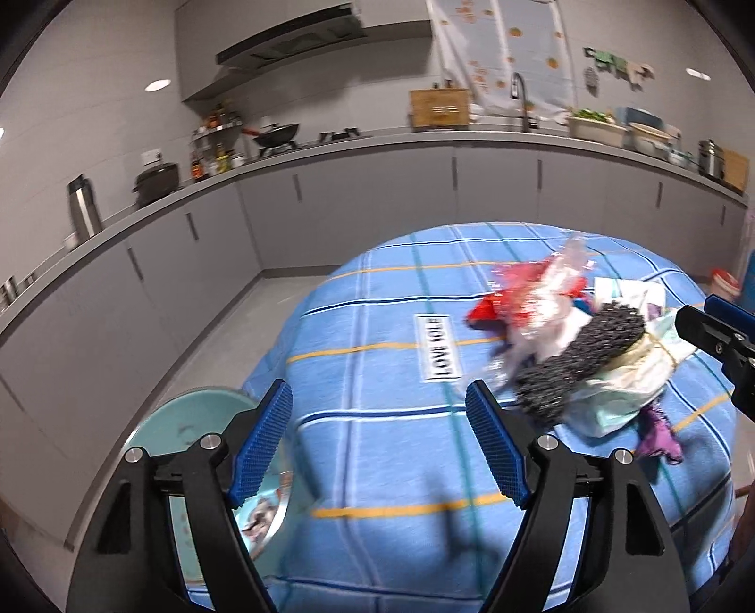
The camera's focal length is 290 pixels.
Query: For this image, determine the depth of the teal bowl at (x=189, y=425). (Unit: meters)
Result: 0.285 m
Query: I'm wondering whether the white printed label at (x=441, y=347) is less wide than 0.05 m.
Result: Yes
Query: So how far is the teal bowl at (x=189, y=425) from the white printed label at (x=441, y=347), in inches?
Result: 12.4 in
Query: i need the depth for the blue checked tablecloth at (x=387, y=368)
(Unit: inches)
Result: 10.1 in
